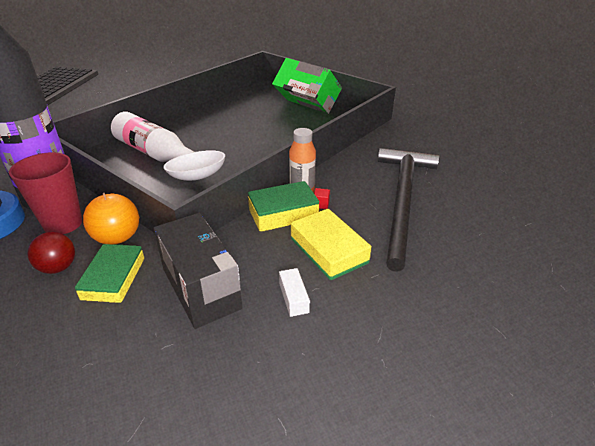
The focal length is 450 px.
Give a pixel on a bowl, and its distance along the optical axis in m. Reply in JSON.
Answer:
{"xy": [195, 163], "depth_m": 0.776}

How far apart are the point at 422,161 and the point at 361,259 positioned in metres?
0.31

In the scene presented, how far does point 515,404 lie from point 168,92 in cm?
87.9

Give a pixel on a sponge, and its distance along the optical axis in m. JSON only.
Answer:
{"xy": [330, 244], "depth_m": 0.620}

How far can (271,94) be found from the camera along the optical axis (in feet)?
3.69

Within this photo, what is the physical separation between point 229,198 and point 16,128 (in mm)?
322

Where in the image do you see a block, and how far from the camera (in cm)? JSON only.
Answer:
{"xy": [294, 292], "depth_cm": 55.7}

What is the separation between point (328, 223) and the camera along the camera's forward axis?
657 mm

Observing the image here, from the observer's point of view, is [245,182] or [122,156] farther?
[122,156]

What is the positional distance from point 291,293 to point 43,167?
0.43 meters

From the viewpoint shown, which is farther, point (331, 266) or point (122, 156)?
point (122, 156)

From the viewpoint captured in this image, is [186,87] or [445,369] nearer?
[445,369]

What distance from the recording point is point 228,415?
45.6cm

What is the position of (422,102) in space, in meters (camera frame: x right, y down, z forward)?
(0.307, -0.298, 1.100)

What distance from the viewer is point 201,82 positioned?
3.458 feet

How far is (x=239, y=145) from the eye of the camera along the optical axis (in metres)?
0.91

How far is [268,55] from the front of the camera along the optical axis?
116.1cm

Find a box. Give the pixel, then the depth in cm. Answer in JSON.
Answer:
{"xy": [307, 85], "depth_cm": 98.6}

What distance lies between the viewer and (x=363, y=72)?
1267 mm

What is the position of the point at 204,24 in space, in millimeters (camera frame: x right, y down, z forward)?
(-349, -749, 1680)

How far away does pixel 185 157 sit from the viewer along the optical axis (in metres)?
0.77
